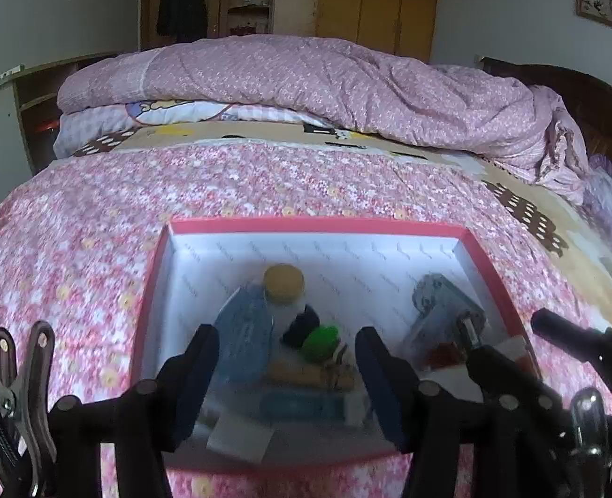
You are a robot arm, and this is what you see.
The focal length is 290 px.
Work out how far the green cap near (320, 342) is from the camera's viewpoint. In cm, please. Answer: 16.9 centimeters.
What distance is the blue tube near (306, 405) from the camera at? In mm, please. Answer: 146 millimeters.
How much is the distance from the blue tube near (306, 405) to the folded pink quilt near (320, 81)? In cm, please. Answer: 66.0 centimeters.
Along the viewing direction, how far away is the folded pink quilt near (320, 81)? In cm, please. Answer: 59.5 centimeters.
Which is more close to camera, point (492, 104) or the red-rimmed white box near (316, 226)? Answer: The red-rimmed white box near (316, 226).
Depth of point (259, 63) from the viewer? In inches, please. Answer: 22.6 inches.
